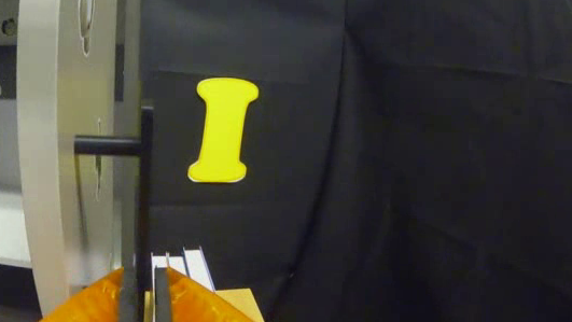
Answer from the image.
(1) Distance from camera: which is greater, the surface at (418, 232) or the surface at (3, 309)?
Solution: the surface at (418, 232)
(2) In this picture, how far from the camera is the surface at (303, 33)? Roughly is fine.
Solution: 83 cm
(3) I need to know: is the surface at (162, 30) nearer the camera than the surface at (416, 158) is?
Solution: yes
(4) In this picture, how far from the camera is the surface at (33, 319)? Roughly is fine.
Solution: 42 cm
